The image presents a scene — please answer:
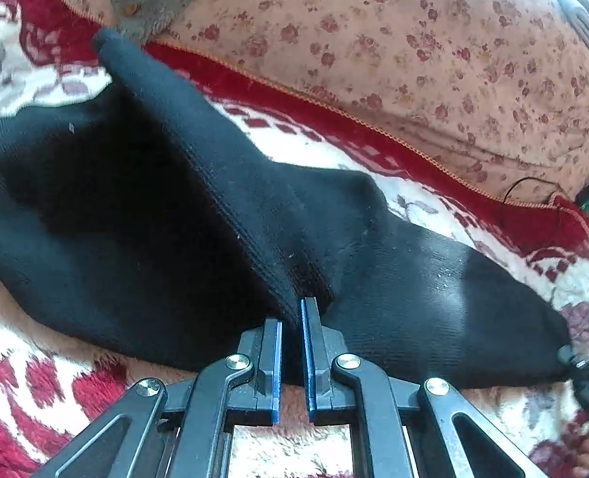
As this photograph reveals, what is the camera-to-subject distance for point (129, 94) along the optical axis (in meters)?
0.102

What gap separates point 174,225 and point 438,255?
0.177 meters

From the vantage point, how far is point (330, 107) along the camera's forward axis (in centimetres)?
38.9

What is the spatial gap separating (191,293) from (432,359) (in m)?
0.131

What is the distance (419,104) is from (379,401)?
440 mm

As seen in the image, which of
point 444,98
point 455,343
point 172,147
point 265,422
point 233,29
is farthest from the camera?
point 444,98

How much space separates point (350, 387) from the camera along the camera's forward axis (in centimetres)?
7.2

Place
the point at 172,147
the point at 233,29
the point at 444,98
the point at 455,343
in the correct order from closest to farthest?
the point at 172,147 < the point at 455,343 < the point at 233,29 < the point at 444,98

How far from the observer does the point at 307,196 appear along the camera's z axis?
181mm

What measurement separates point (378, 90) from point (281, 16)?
0.600 feet

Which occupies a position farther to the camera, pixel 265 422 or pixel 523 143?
pixel 523 143

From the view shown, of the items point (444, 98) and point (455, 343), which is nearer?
point (455, 343)

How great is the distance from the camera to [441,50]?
0.361 m

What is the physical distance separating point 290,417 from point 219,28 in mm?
461

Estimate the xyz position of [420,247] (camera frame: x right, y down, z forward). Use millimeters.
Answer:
(89, 6, 190)

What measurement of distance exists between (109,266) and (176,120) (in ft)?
0.238

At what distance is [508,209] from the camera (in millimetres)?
443

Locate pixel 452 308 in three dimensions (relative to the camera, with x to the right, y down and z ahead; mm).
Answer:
(104, 45, 164)

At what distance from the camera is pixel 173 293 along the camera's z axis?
4.75 inches

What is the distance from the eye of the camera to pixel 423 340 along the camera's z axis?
0.140m

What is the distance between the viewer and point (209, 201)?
106mm

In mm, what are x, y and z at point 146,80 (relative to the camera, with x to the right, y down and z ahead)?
(-67, -72, 104)

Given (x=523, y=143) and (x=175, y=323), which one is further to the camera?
(x=523, y=143)
